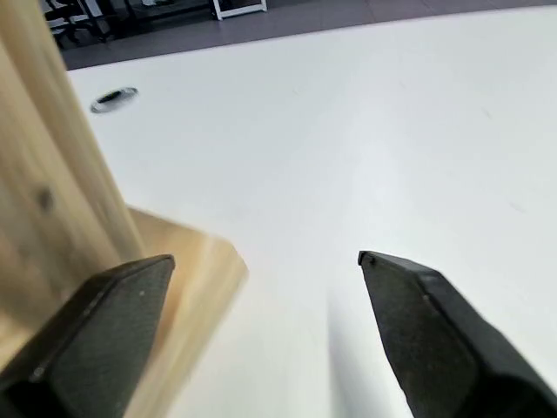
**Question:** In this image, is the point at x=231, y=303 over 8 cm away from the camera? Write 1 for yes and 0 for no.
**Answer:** 1

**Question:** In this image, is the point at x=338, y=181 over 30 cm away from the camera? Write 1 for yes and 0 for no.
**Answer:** 0

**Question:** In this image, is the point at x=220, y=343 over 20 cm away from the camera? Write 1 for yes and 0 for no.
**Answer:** 0

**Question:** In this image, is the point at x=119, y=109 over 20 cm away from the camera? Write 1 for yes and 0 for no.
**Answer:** 1

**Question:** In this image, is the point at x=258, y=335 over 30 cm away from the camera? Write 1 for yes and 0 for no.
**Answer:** 0

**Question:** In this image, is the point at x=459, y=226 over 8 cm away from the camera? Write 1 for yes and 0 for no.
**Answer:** 1

